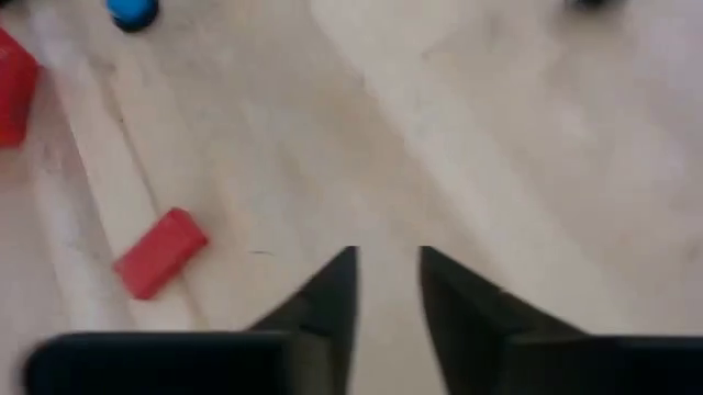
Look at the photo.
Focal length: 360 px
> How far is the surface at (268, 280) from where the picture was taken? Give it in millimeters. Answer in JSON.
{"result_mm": 242}
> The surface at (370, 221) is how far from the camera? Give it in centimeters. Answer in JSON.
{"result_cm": 24.1}
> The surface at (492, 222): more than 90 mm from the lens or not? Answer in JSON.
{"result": true}
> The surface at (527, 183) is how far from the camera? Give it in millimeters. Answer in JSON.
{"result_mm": 231}
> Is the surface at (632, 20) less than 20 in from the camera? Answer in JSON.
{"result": true}
